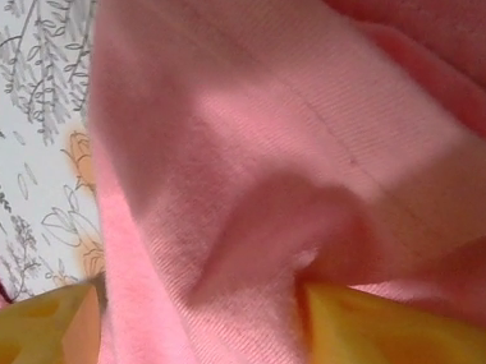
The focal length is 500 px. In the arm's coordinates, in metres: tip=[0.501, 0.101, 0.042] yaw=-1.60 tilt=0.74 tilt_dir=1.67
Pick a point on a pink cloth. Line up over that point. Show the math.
Pink cloth: pixel (329, 65)
Spot straight below the gripper: (203, 299)
Error right in the picture ≈ 0.011 m
Error up in the picture ≈ 0.045 m
Picture right, in the arm's axes = (cos(yaw), sin(yaw)) = (cos(-1.60), sin(-1.60)) = (-0.029, -1.000)
Picture up, in the arm's axes = (-sin(yaw), cos(yaw)) = (1.000, -0.029)
Move = error right · picture right + error up · picture up = 0.011 · (-0.029, -1.000) + 0.045 · (1.000, -0.029) = (0.045, -0.012) m
Target = tip + move = (0.501, 0.101) + (0.045, -0.012) = (0.546, 0.089) m
Length of the move = √(0.045² + (-0.012)²) = 0.047 m
Already lined up (within 0.02 m)? 0.047 ≥ 0.02, so no
